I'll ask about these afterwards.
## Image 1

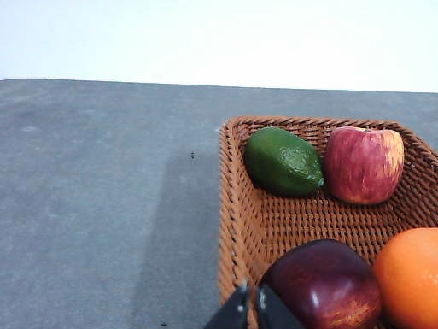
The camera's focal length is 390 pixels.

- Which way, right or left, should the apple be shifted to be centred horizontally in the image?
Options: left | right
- left
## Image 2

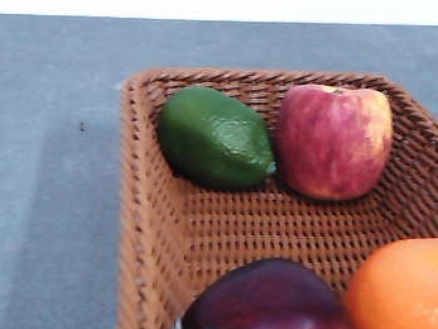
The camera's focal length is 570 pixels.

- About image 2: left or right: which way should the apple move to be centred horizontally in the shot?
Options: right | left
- left
